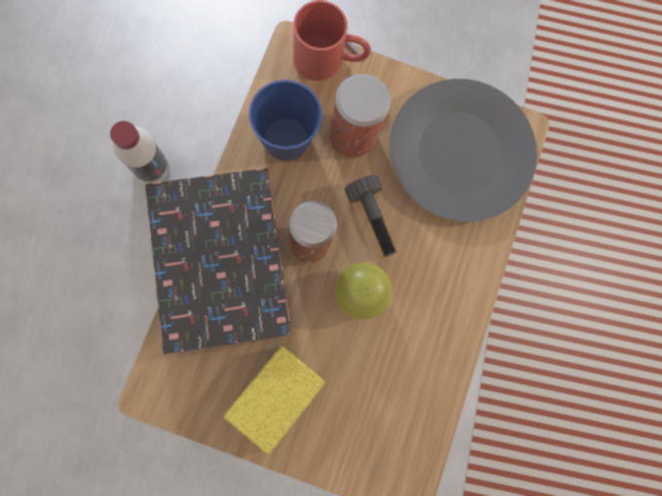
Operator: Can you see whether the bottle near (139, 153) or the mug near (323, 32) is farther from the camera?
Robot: the mug
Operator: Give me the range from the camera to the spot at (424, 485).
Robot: around 69.0 centimeters
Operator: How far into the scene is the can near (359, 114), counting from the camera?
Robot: around 63.5 centimeters
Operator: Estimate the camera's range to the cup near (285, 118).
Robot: around 75.2 centimeters
